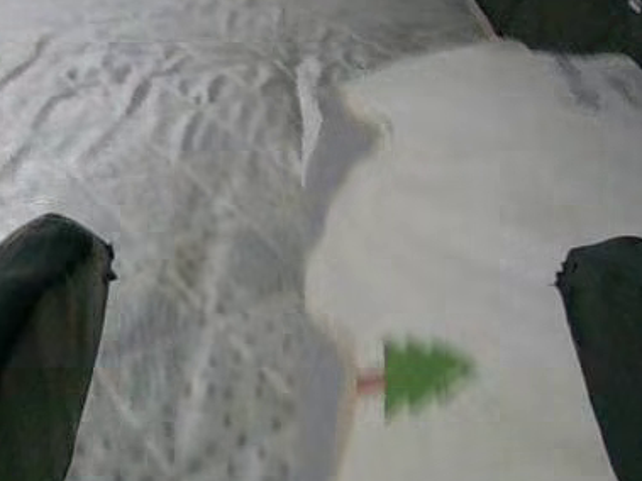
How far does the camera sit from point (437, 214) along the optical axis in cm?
39.8

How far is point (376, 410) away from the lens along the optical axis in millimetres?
324

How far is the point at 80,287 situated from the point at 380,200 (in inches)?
13.95

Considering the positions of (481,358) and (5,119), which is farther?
(5,119)

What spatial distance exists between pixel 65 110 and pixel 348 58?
1.379ft

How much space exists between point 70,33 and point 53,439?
92.0 cm

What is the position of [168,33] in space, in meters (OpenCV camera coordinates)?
(-0.213, -0.289, 0.953)

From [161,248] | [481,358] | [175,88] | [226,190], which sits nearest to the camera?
[481,358]

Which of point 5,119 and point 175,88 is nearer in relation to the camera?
point 5,119

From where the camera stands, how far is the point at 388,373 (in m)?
0.34

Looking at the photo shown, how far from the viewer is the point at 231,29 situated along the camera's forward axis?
1.00 meters

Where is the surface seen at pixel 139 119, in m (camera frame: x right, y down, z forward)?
(-0.196, -0.131, 0.737)

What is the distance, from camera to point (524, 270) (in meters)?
0.34

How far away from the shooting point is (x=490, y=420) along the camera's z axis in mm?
296

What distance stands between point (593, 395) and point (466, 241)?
0.28 meters

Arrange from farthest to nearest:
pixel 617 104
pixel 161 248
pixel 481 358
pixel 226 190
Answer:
pixel 226 190 > pixel 161 248 > pixel 617 104 > pixel 481 358

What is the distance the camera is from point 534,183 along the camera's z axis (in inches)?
15.66

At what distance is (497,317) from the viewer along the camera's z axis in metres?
0.33

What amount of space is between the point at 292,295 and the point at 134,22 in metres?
0.59

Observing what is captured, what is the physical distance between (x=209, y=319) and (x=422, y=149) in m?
0.20

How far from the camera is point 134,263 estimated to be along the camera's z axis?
1.785 feet

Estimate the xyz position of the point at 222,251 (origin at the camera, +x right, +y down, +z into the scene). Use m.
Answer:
(-0.083, 0.009, 0.581)

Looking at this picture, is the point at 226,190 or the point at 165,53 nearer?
the point at 226,190
